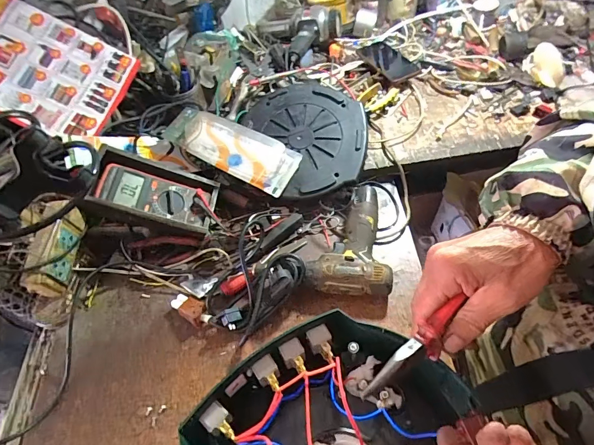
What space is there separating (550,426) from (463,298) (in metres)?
0.155

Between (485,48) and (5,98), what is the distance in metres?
0.974

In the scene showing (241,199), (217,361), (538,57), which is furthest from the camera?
(538,57)

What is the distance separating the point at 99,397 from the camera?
0.508 meters

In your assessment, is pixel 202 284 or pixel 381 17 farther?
pixel 381 17

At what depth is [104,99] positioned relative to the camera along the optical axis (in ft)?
2.241

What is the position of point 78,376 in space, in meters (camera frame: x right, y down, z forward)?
(-0.310, 0.218, 0.526)

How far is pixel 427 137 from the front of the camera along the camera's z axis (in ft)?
2.394

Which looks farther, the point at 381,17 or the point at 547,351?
the point at 381,17

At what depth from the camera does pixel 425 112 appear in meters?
0.771

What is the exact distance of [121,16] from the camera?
781 millimetres

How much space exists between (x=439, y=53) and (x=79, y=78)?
76.9 cm

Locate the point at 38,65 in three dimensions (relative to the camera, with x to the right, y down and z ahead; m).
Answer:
(-0.471, -0.286, 0.676)

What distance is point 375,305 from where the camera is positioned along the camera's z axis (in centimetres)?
57.8

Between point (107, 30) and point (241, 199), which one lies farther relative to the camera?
point (107, 30)

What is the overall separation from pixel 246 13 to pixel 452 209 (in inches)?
35.61

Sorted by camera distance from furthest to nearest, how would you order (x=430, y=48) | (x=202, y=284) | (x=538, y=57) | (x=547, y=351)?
1. (x=430, y=48)
2. (x=538, y=57)
3. (x=202, y=284)
4. (x=547, y=351)

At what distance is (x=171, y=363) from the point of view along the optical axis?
0.534 meters

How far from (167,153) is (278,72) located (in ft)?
0.945

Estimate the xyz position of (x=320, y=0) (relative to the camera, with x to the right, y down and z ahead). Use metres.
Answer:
(0.059, -0.555, 0.927)

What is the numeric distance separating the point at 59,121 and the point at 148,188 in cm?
21.7

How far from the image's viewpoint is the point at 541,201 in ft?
0.924

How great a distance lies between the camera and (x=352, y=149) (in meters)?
0.670
